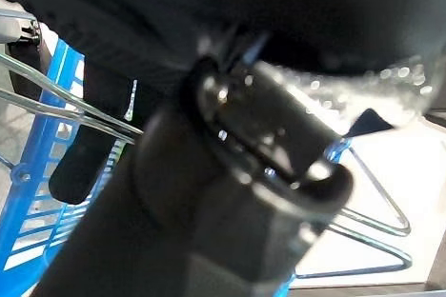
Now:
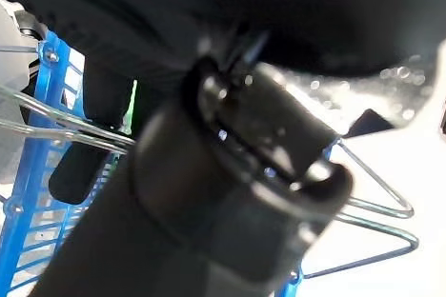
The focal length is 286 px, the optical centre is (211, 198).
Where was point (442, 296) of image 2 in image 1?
[420, 272]
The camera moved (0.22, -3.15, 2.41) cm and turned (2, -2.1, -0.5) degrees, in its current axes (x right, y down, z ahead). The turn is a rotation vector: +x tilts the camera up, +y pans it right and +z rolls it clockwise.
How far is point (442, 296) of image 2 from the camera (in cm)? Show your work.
In image 1: (420, 272)
Lens distortion: small
With the camera's turn undone = (420, 272) rotated by (-2, 2.1, 0.5) degrees = (438, 287)
Shift in y = 287 - 296 = -9 px, too small to triangulate
Depth by eye ≈ 100.4 cm
